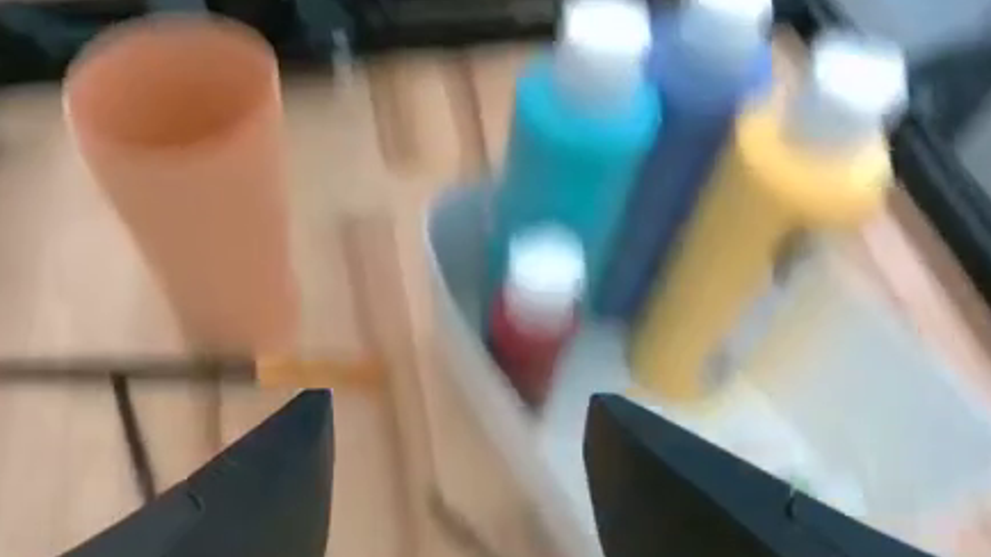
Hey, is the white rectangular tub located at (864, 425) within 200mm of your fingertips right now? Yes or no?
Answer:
No
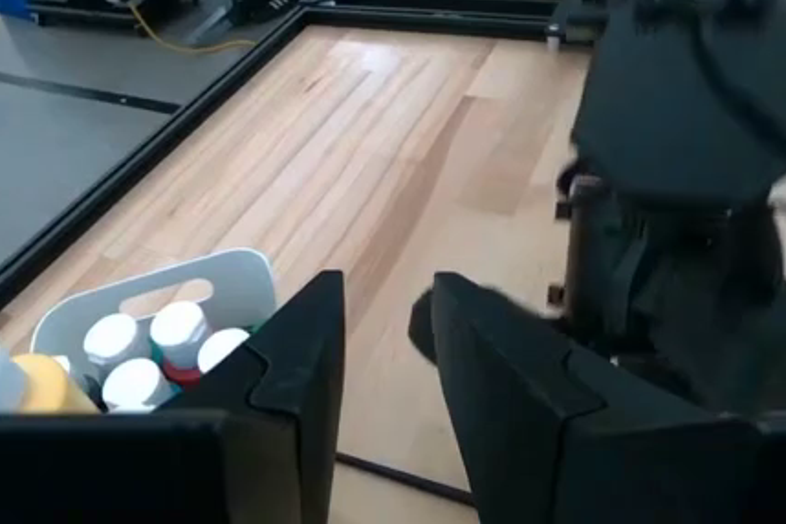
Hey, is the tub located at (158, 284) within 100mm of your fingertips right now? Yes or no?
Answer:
No
